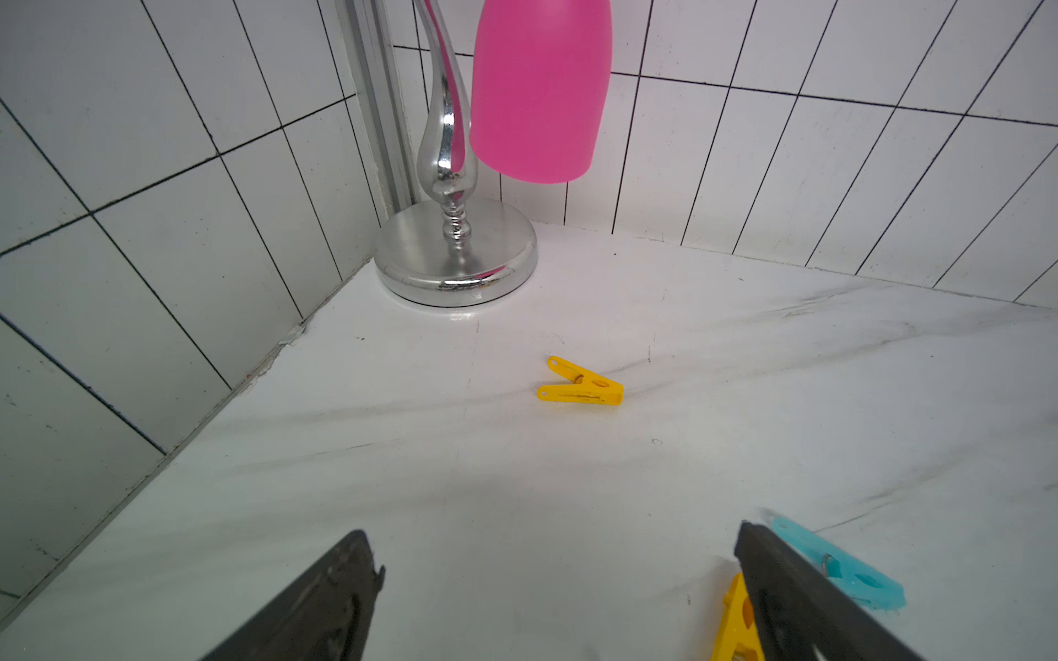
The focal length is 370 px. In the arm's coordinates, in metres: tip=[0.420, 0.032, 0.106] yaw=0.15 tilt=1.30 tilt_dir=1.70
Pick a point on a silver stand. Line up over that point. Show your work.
Silver stand: at (453, 249)
Where the gripper would land: (528, 630)
Gap right in the picture ~ -0.075 m
Gap up in the picture ~ 0.255 m
Picture right, in the arm's axes = (cos(yaw), sin(yaw)) = (cos(0.15), sin(0.15)) = (0.989, 0.149)
Picture up, in the arm's axes = (-sin(yaw), cos(yaw)) = (-0.149, 0.989)
Move = gap right * picture right + gap up * picture up = -0.075 * (0.989, 0.149) + 0.255 * (-0.149, 0.989) = (-0.112, 0.241) m
New position = tip + move = (0.420, 0.032) + (-0.112, 0.241) = (0.308, 0.273) m
Distance to move = sqrt((-0.112)**2 + 0.241**2) = 0.266 m
Lined up to begin with (within 0.02 m)? 0.266 >= 0.02, so no
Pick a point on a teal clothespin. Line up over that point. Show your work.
Teal clothespin: at (857, 579)
Where the gripper would land: (528, 630)
Gap right in the picture ~ 0.155 m
Gap up in the picture ~ 0.018 m
Picture right, in the arm's axes = (cos(yaw), sin(yaw)) = (cos(0.15), sin(0.15)) = (0.989, 0.149)
Picture up, in the arm's axes = (-sin(yaw), cos(yaw)) = (-0.149, 0.989)
Move = gap right * picture right + gap up * picture up = 0.155 * (0.989, 0.149) + 0.018 * (-0.149, 0.989) = (0.151, 0.041) m
New position = tip + move = (0.420, 0.032) + (0.151, 0.041) = (0.571, 0.073) m
Distance to move = sqrt(0.151**2 + 0.041**2) = 0.156 m
Lined up to begin with (within 0.02 m)? 0.156 >= 0.02, so no
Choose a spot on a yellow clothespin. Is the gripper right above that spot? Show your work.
Yellow clothespin: at (593, 389)
Where the gripper would land: (528, 630)
Gap right in the picture ~ 0.039 m
Gap up in the picture ~ 0.117 m
Picture right, in the arm's axes = (cos(yaw), sin(yaw)) = (cos(0.15), sin(0.15)) = (0.989, 0.149)
Picture up, in the arm's axes = (-sin(yaw), cos(yaw)) = (-0.149, 0.989)
Move = gap right * picture right + gap up * picture up = 0.039 * (0.989, 0.149) + 0.117 * (-0.149, 0.989) = (0.021, 0.122) m
New position = tip + move = (0.420, 0.032) + (0.021, 0.122) = (0.441, 0.154) m
Distance to move = sqrt(0.021**2 + 0.122**2) = 0.124 m
Lined up (within 0.02 m)? 0.124 >= 0.02, so no
